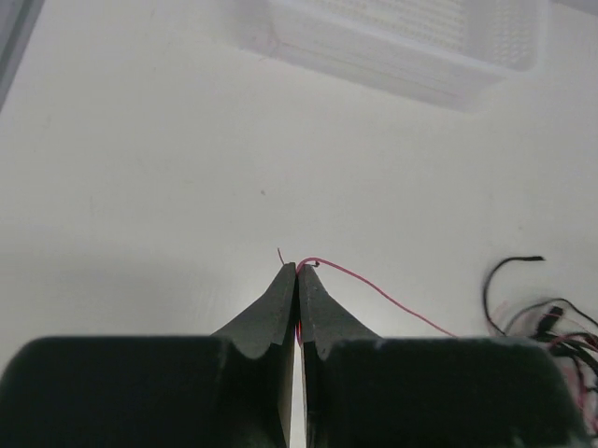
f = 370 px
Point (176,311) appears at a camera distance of 0.386 meters.
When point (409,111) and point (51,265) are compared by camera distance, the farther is point (409,111).
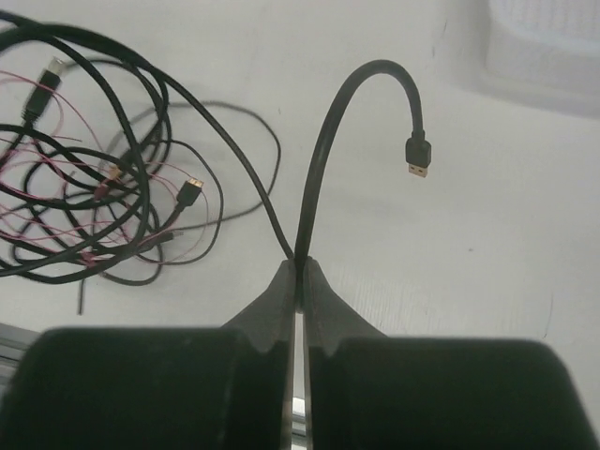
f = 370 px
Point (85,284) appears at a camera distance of 0.384 meters.
